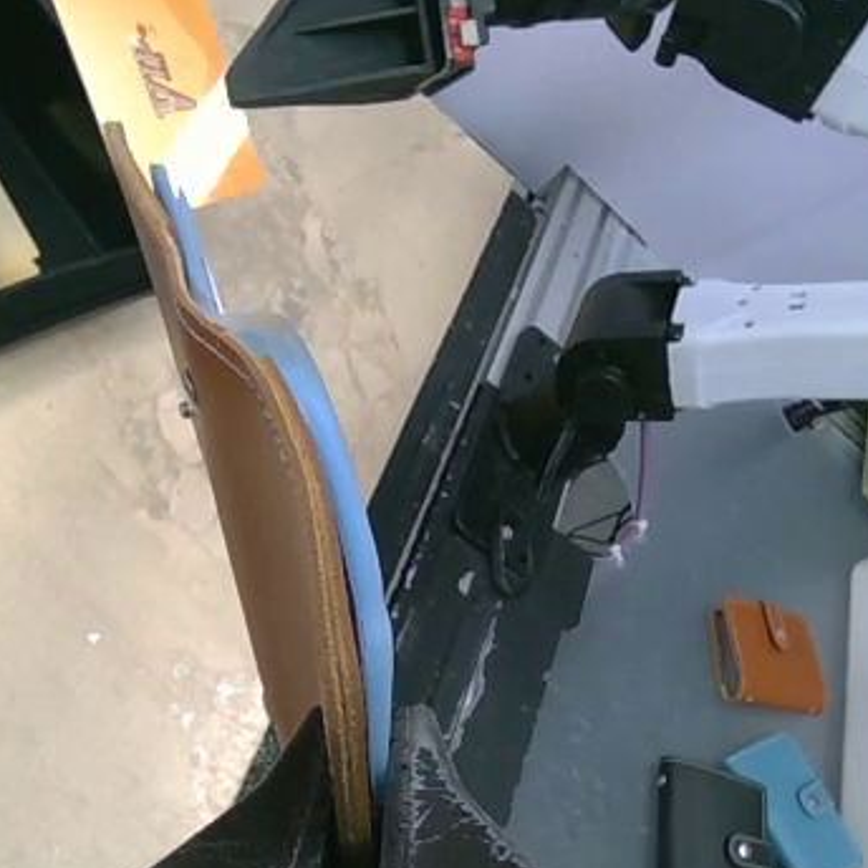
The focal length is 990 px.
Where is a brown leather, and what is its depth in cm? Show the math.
Location: (768, 662)
Edges: (770, 604), (770, 705)
Size in pixels = 705 - 604 = 101 px
Actual size ≈ 7.8 cm
Depth = focal length × actual size / size in pixels = 990 × 7.8 / 101 = 76.5 cm
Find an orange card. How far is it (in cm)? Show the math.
Location: (142, 29)
Edges: (96, 110), (225, 66)
Size in pixels = √((225 - 96)² + (110 - 66)²) = 136 px
Actual size ≈ 5.2 cm
Depth = focal length × actual size / size in pixels = 990 × 5.2 / 136 = 37.9 cm
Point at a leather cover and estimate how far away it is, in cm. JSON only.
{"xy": [712, 856], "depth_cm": 61.1}
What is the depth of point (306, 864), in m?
0.087
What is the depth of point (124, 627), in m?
0.472
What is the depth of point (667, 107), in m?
0.767
